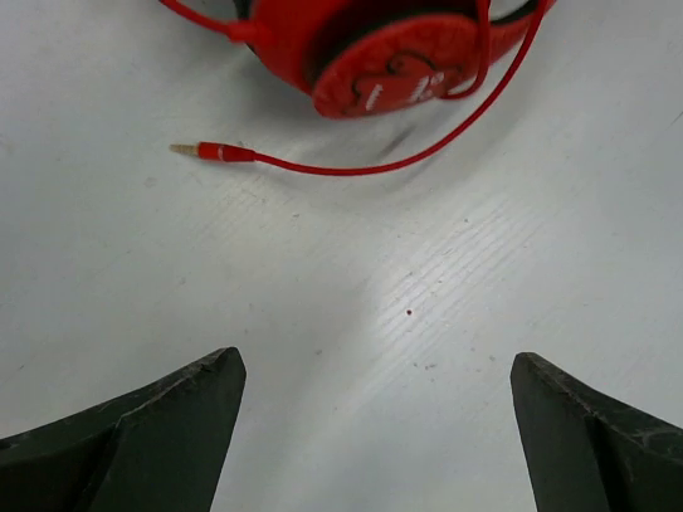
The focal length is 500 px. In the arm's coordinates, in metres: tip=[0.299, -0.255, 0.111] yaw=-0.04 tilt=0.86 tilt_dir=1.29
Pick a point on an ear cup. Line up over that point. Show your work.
Ear cup: at (377, 50)
Spot straight below the gripper: (333, 331)
Offset right in the picture: about 0.001 m
Offset up in the picture: about 0.094 m
Picture right, in the arm's axes = (cos(yaw), sin(yaw)) = (cos(-0.04), sin(-0.04)) = (0.999, -0.040)
Picture up, in the arm's axes = (-sin(yaw), cos(yaw)) = (0.040, 0.999)
Move = offset right * picture right + offset up * picture up = 0.001 * (0.999, -0.040) + 0.094 * (0.040, 0.999) = (0.005, 0.094) m
Goal = tip + move = (0.299, -0.255) + (0.005, 0.094) = (0.304, -0.161) m
Distance to move = sqrt(0.005^2 + 0.094^2) = 0.094 m
Lined up already (within 0.02 m)? 0.094 >= 0.02, so no
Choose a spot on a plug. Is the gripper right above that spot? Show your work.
Plug: at (214, 152)
Spot straight below the gripper: (333, 331)
Offset right in the picture: about -0.053 m
Offset up in the picture: about 0.079 m
Picture right, in the arm's axes = (cos(yaw), sin(yaw)) = (cos(-0.04), sin(-0.04)) = (0.999, -0.040)
Picture up, in the arm's axes = (-sin(yaw), cos(yaw)) = (0.040, 0.999)
Move = offset right * picture right + offset up * picture up = -0.053 * (0.999, -0.040) + 0.079 * (0.040, 0.999) = (-0.050, 0.081) m
Goal = tip + move = (0.299, -0.255) + (-0.050, 0.081) = (0.249, -0.174) m
Distance to move = sqrt((-0.050)^2 + 0.081^2) = 0.095 m
Lined up (within 0.02 m)? 0.095 >= 0.02, so no
